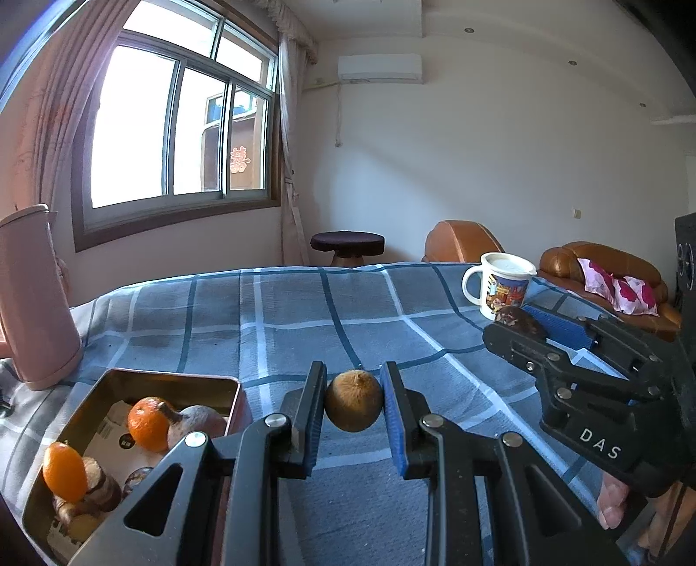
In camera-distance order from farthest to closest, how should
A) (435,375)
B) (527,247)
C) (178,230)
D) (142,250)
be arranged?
(527,247)
(178,230)
(142,250)
(435,375)

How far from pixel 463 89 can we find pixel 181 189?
2.53 m

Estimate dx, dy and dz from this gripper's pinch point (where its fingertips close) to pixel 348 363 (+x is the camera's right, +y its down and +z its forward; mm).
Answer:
(-2, 36, 163)

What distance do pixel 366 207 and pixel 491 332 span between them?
98.26 inches

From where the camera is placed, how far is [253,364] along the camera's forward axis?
0.898ft

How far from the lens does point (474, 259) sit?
1.20m

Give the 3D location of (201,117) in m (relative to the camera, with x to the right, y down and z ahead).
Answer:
(-0.957, -1.169, 1.218)

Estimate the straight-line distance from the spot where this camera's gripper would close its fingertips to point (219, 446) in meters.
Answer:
0.08

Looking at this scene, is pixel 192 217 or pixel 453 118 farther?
pixel 453 118

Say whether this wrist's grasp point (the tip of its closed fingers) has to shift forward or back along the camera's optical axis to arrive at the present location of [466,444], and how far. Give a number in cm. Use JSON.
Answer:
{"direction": "back", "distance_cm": 6.8}

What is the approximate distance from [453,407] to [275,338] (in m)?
0.22

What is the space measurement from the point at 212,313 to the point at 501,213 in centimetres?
259.2

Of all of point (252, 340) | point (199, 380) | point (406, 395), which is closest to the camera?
point (406, 395)

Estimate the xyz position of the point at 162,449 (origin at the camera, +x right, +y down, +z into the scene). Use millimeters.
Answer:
(-145, 115, 144)

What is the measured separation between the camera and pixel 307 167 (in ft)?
7.93

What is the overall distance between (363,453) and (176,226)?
146.1 centimetres

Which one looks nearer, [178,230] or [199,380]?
[199,380]

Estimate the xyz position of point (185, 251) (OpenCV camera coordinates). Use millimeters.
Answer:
(-920, -270, 1278)

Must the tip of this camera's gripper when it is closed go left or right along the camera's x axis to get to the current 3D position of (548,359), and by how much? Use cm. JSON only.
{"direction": "right", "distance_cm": 9.4}

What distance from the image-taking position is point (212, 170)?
1.50 m

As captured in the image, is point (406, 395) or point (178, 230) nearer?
point (406, 395)

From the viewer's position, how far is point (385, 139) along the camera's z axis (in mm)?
2168

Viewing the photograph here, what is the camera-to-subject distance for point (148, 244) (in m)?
1.00

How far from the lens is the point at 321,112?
2.17m

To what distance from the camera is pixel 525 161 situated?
1.91 meters

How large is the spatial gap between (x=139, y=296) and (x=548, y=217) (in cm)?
297.7

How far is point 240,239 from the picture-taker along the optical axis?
1.80 m
